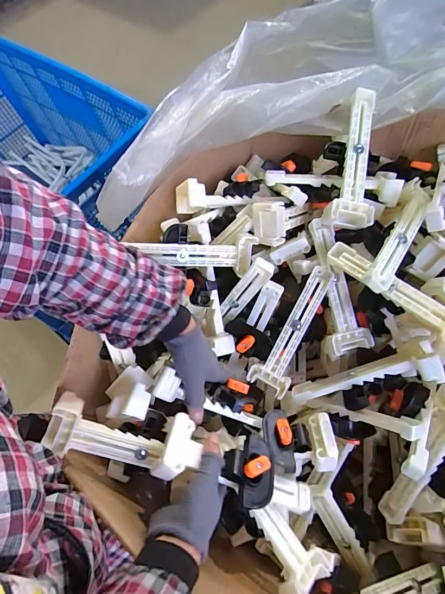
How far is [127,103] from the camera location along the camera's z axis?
3.420ft

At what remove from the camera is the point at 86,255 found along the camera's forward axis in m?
0.323

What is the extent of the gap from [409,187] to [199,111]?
0.348m

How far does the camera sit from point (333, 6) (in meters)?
0.759

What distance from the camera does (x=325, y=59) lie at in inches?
32.81

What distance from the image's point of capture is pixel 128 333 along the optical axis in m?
0.386

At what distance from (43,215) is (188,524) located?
12.31 inches

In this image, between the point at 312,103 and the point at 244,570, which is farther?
the point at 312,103

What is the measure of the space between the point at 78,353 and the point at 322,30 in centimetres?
85.7

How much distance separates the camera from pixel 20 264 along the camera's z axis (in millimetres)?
263

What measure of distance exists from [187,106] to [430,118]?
15.25 inches

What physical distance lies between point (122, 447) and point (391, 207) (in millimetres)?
519

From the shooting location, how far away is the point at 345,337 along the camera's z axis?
0.521 meters

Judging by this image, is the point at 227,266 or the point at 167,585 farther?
the point at 227,266

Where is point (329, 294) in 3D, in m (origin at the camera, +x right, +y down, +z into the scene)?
(0.157, -0.004, 0.524)

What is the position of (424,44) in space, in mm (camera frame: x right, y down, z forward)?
(323, -403, 570)

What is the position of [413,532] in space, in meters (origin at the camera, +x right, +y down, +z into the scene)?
(0.269, 0.332, 0.502)

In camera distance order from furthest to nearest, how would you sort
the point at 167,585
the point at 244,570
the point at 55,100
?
the point at 55,100 → the point at 244,570 → the point at 167,585

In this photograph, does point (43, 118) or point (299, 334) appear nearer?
point (299, 334)

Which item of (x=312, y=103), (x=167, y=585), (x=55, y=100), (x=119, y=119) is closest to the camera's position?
(x=167, y=585)

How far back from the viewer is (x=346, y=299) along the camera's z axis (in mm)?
527

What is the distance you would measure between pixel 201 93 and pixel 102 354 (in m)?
0.463

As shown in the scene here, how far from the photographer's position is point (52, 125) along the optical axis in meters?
1.586
